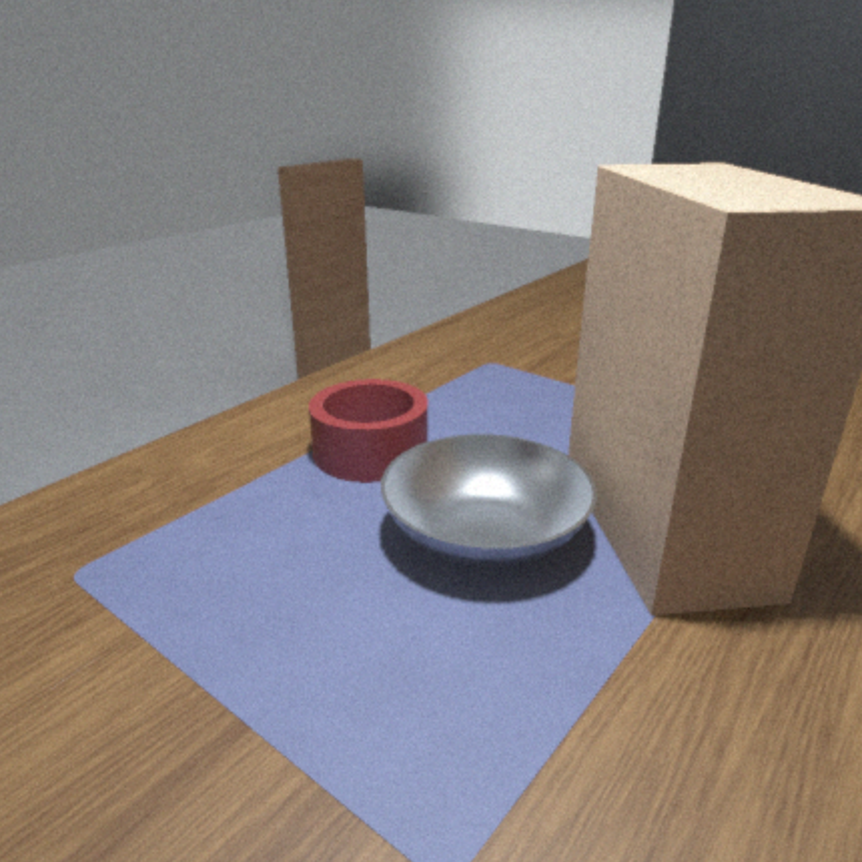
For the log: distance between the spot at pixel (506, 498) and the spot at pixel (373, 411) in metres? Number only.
0.162

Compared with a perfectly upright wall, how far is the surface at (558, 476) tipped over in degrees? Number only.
31

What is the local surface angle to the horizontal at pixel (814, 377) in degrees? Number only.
90

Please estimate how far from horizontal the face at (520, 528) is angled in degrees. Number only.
1

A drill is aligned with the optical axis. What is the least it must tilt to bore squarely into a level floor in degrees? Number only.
63

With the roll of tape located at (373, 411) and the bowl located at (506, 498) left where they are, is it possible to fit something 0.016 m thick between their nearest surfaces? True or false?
True.

